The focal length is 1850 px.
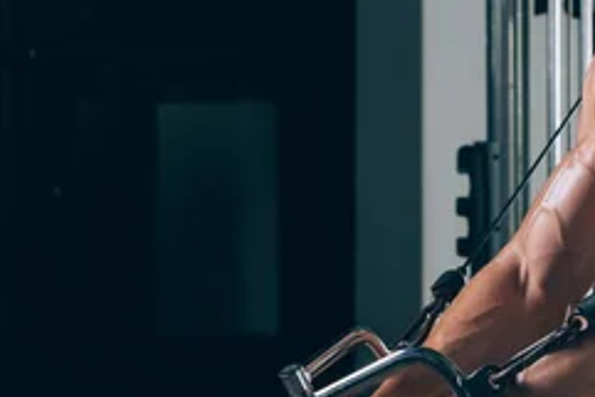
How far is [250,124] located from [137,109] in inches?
16.1

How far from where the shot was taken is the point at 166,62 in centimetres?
657

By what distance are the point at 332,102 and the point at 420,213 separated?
11.1 ft

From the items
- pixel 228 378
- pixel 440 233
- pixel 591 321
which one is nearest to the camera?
pixel 591 321

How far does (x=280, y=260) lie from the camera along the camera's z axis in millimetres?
6772

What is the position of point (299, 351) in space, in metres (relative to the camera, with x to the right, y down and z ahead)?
(0.01, 0.54, 6.57)

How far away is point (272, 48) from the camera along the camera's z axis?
21.9 ft

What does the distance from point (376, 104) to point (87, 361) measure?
303cm

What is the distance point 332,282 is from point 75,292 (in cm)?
91

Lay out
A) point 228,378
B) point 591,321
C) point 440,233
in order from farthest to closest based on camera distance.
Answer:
point 228,378
point 440,233
point 591,321

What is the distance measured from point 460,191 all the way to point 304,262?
344cm

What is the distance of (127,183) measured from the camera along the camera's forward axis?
6612 millimetres

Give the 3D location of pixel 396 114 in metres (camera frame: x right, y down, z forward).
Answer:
(0.19, -0.16, 3.59)

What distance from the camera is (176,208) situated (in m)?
6.62

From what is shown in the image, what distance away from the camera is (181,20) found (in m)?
6.68

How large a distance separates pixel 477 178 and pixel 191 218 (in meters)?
3.81

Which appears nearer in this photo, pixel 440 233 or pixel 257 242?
pixel 440 233

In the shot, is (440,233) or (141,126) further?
(141,126)

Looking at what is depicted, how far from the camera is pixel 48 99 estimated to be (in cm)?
664

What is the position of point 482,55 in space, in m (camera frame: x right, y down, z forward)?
(0.34, -0.26, 3.34)

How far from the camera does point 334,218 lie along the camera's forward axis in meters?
6.64

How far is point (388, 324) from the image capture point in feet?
11.8
